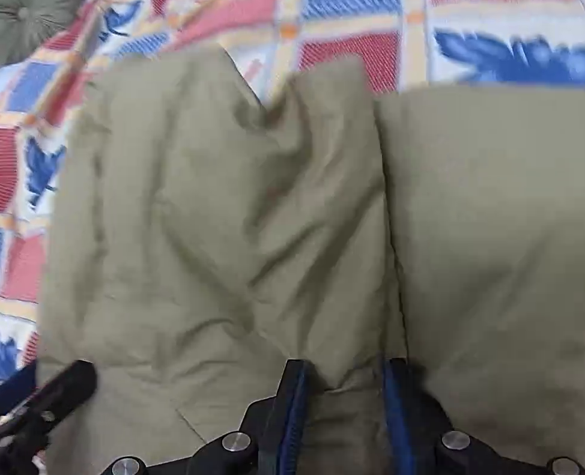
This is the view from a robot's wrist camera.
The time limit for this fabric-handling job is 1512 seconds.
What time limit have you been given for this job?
1512 seconds

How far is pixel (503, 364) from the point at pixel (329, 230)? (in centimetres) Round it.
around 6 cm

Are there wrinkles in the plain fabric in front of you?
Yes, it is wrinkled.

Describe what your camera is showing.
A close-up shows creased olive-brown fabric lying on a red, white and blue patterned cloth, with black gripper parts along the bottom edge.

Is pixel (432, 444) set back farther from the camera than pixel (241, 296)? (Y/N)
N

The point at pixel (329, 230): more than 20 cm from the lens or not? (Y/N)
N

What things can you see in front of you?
I see wrinkled olive-brown fabric, a colourful patterned cloth and parts of my black gripper.

